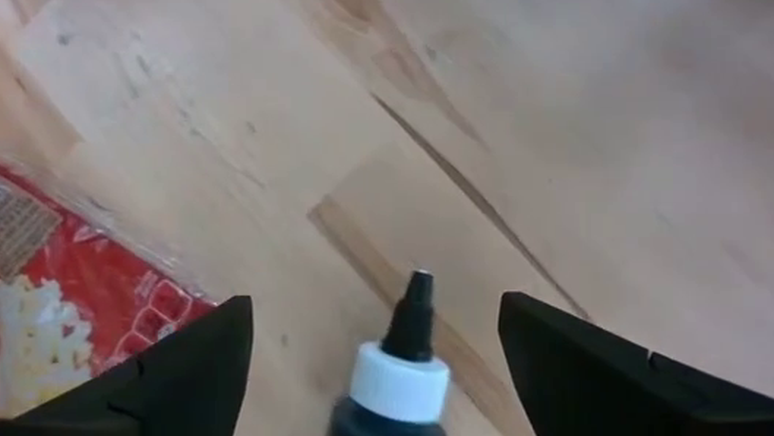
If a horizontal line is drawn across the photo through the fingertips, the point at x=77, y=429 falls below it.
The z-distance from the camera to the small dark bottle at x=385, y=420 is 13 centimeters.
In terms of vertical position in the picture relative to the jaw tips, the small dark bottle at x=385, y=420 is further down.
